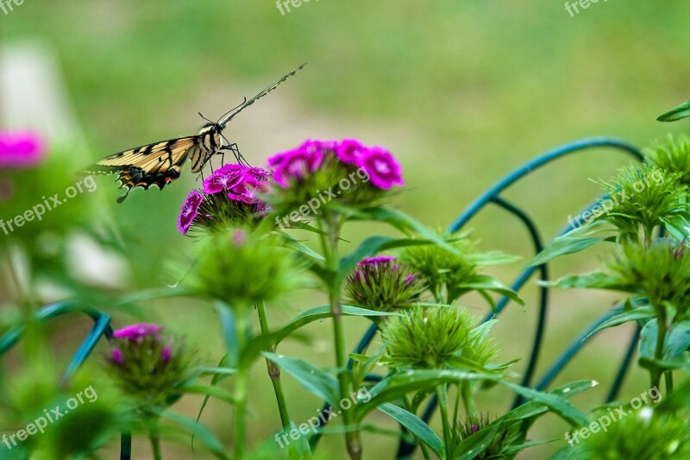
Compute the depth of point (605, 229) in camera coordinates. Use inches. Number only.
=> 21.1
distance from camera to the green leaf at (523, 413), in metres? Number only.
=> 0.494
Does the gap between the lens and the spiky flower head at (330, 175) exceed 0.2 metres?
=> yes
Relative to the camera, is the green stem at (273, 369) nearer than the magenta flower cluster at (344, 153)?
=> no
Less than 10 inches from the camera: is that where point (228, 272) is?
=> no
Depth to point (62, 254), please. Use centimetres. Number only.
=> 38.3
